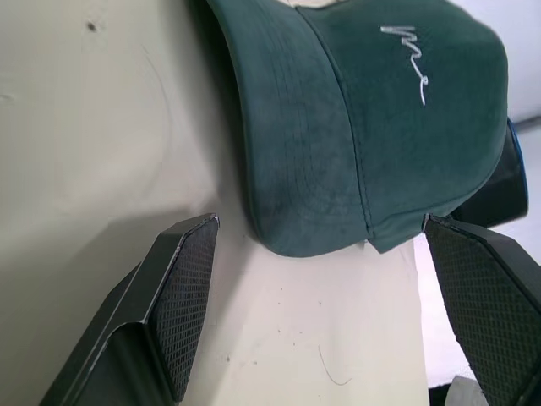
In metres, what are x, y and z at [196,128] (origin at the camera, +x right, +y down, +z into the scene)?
(-0.026, -0.028, 0.126)

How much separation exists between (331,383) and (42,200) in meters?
0.154

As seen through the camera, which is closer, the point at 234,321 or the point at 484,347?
the point at 484,347

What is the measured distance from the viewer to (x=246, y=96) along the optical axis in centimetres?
12.3

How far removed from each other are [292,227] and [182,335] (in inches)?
3.19

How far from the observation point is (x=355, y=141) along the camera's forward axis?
6.74 inches

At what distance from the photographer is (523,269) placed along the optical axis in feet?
0.214

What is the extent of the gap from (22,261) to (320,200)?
0.113m

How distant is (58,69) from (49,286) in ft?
0.180

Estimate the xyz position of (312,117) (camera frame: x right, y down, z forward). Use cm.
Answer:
(2.0, -3.8, 15.0)

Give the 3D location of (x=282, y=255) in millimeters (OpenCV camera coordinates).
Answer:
(7, 24, 151)

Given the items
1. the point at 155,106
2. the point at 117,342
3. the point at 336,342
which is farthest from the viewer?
the point at 336,342

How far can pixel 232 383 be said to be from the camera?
0.106 metres

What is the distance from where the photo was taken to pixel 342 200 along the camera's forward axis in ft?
0.535

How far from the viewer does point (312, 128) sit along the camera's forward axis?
0.148 m

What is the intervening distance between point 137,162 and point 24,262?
41mm

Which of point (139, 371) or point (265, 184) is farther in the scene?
point (265, 184)

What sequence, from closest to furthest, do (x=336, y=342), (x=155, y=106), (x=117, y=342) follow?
(x=117, y=342) < (x=155, y=106) < (x=336, y=342)

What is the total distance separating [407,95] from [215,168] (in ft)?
0.380

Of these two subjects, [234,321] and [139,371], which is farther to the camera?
[234,321]

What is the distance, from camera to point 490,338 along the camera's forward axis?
0.069m

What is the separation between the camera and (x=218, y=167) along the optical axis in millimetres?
130

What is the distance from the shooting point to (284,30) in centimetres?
15.9
